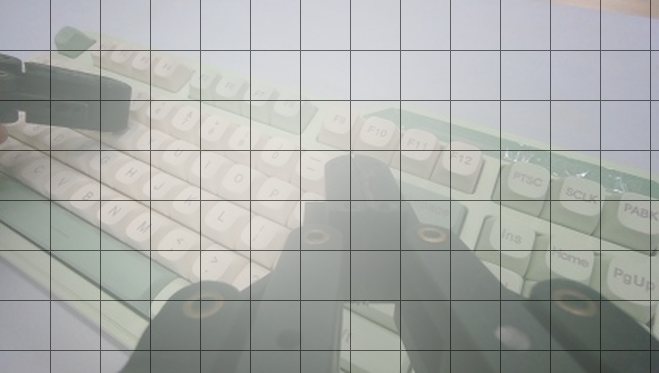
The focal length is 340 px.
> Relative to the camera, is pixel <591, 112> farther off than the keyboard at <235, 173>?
Yes
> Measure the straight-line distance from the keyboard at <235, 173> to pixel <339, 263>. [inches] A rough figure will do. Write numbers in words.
Four inches
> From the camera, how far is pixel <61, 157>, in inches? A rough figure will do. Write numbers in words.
Seven inches
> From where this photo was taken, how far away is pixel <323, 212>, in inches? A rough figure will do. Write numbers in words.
Four inches
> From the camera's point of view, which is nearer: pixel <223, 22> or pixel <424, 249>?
Pixel <424, 249>
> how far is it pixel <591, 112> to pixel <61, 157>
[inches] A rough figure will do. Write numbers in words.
Twelve inches
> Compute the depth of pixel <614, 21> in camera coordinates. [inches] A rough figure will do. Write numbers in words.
Ten inches
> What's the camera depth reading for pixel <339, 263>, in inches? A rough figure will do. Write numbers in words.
Three inches
